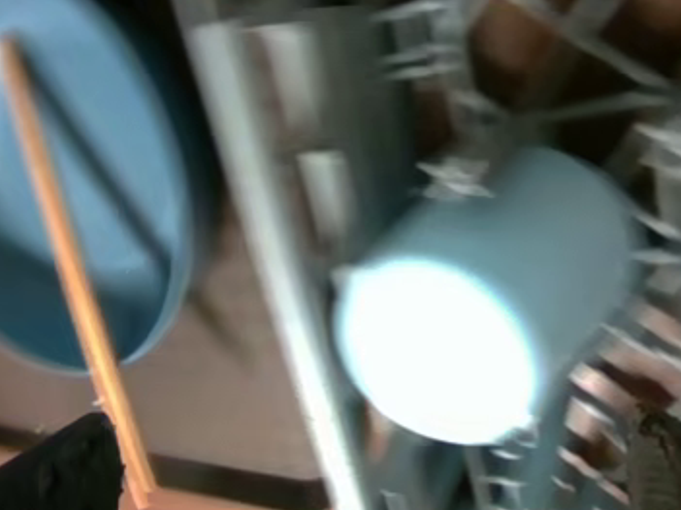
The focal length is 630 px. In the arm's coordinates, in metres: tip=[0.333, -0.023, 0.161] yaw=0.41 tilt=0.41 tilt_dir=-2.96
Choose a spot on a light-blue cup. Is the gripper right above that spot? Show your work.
Light-blue cup: at (484, 293)
Where the gripper would land: (465, 300)
Gap right in the picture ≈ 0.004 m
Gap up in the picture ≈ 0.002 m
Picture right, in the arm's axes = (cos(yaw), sin(yaw)) = (cos(0.41), sin(0.41)) = (0.917, 0.399)
Picture up, in the arm's axes = (-sin(yaw), cos(yaw)) = (-0.399, 0.917)
Move = gap right · picture right + gap up · picture up = 0.004 · (0.917, 0.399) + 0.002 · (-0.399, 0.917) = (0.003, 0.003) m
New position = tip + move = (0.333, -0.023) + (0.003, 0.003) = (0.336, -0.020) m
Distance to move = √(0.003² + 0.003²) = 0.004 m
Lined up (within 0.02 m)? 0.004 < 0.02, so yes
